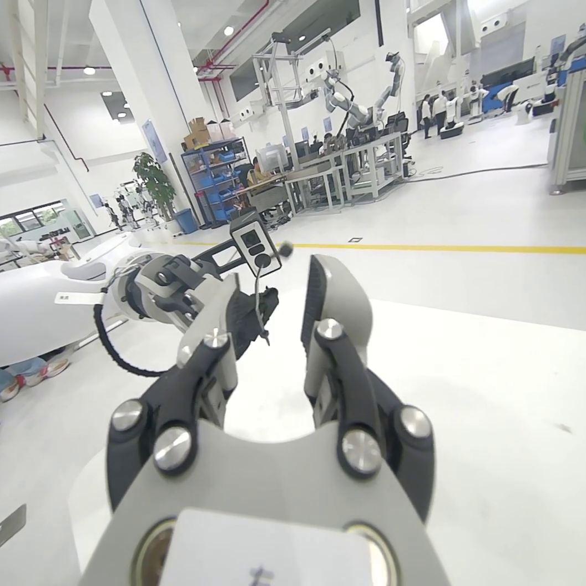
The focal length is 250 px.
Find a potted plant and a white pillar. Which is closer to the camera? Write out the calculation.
Potted plant: at (152, 177), depth: about 500.1 cm
White pillar: at (140, 37), depth: about 399.4 cm
Comparison: 399.4 < 500.1
Closer to the camera: white pillar
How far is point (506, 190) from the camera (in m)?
2.630
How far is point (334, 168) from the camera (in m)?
3.713
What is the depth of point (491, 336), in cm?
40.5
